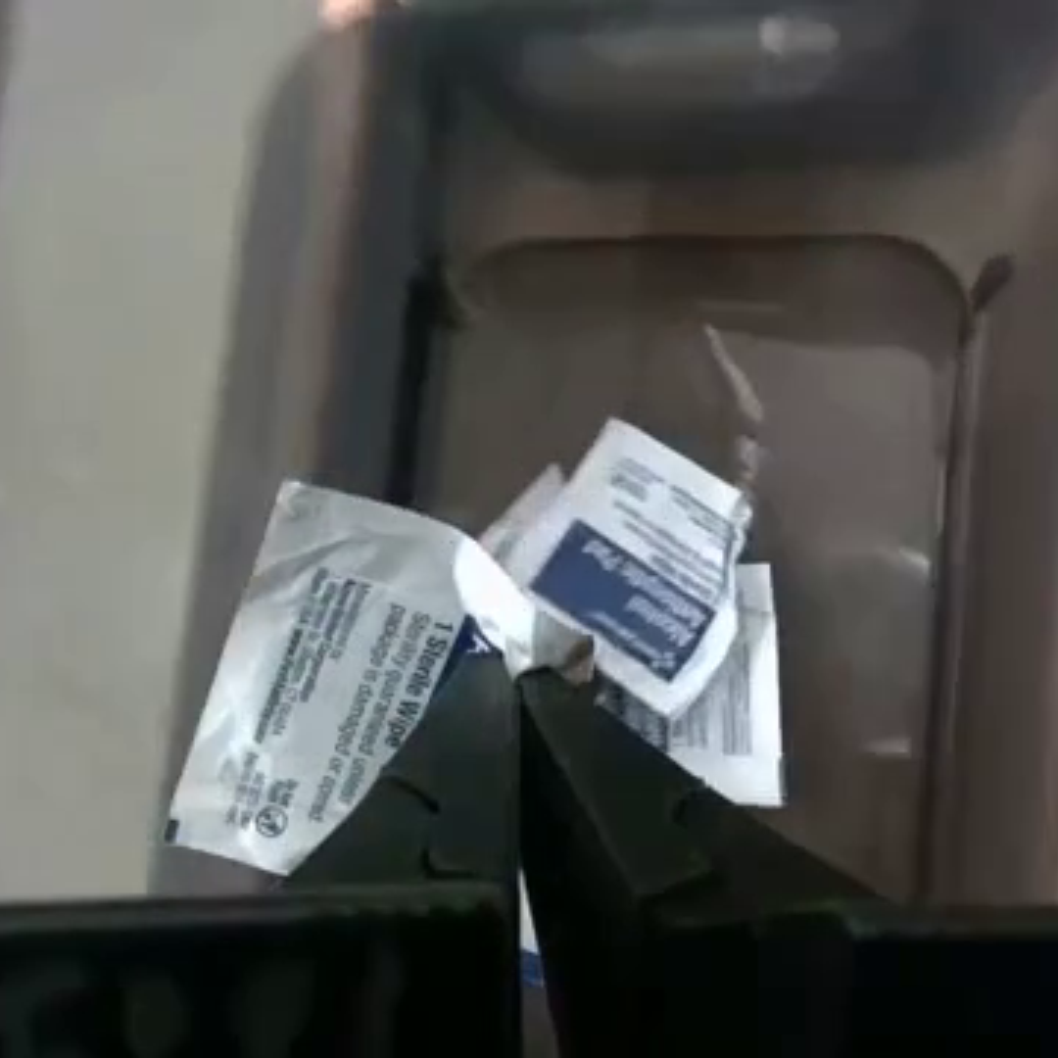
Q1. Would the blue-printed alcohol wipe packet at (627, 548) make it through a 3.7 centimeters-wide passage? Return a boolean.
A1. False

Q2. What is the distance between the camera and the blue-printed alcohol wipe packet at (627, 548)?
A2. Roughly 20.8 centimeters.

